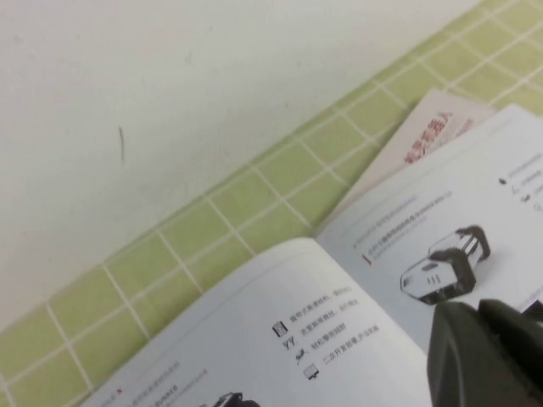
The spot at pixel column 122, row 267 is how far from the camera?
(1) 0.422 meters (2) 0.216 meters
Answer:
(1)
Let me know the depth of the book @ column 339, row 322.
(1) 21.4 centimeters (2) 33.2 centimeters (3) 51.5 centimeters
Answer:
(2)
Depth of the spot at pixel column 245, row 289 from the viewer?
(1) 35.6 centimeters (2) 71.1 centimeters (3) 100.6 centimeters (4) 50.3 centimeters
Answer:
(1)
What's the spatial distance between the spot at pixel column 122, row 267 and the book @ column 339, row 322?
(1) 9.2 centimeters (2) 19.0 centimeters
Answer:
(2)
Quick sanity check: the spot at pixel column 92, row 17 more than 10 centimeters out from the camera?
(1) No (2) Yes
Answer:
(2)
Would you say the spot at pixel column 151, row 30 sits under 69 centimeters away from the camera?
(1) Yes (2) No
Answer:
(1)
